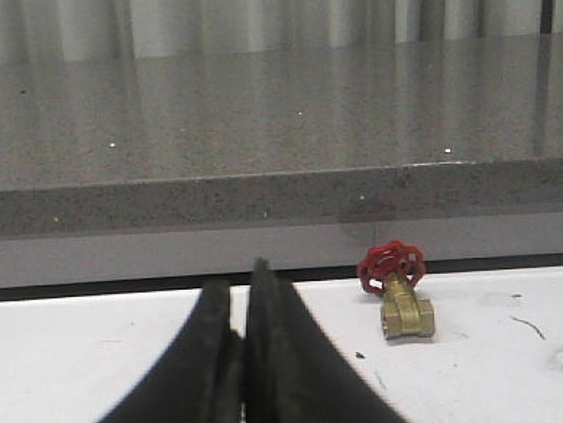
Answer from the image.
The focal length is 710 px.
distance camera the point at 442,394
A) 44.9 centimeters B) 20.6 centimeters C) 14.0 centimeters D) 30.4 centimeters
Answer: A
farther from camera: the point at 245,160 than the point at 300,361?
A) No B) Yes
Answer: B
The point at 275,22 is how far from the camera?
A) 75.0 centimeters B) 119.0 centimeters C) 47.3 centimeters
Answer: B
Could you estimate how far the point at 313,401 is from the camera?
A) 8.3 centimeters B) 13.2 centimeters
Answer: A
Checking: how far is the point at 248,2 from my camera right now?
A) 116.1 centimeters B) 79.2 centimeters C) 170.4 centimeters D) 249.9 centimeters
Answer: A
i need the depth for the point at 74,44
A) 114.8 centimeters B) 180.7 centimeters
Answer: A
